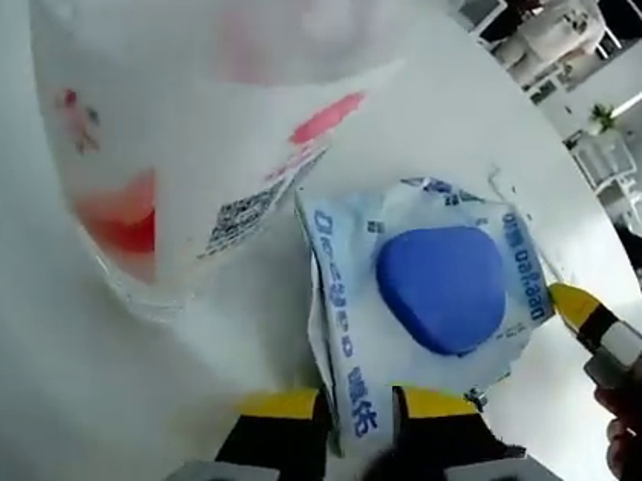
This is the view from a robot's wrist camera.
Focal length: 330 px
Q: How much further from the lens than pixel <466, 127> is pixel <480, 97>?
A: 3.3 inches.
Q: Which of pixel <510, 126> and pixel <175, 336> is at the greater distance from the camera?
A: Pixel <510, 126>.
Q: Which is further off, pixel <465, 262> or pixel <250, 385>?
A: Pixel <465, 262>.
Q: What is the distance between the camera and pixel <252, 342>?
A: 4.8 inches.
